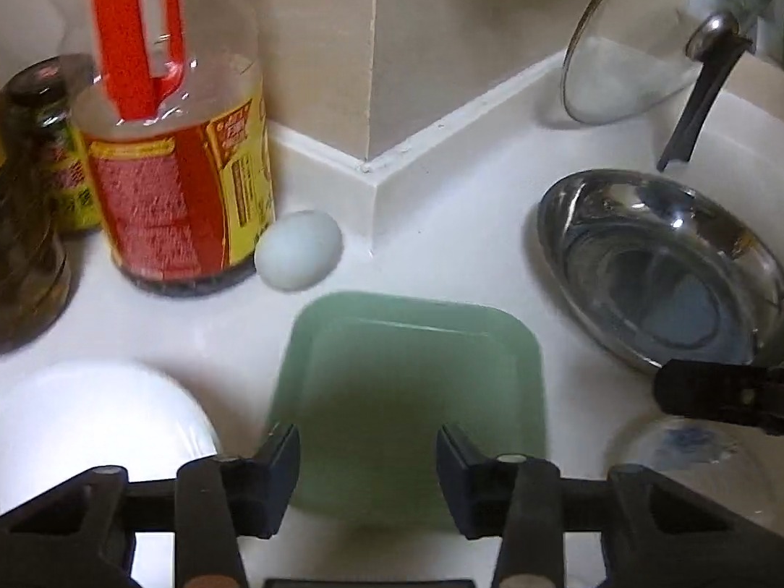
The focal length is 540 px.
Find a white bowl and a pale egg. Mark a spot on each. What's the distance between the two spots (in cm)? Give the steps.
White bowl: at (87, 424), depth ≈ 20.5 cm
Pale egg: at (301, 258), depth ≈ 31.2 cm
Difference across the image ≈ 11.3 cm
Depth difference = 31.2 - 20.5 = 10.7 cm
Straight-line distance = sqrt(difference across the image^2 + depth difference^2) = sqrt(11.3^2 + 10.7^2) = 15.6 cm
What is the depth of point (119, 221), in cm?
27.5
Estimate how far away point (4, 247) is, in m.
0.26
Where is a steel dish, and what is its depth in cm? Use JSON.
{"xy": [666, 280], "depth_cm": 35.4}
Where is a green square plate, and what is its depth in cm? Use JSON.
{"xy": [406, 395], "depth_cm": 28.2}
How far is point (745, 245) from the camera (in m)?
0.35
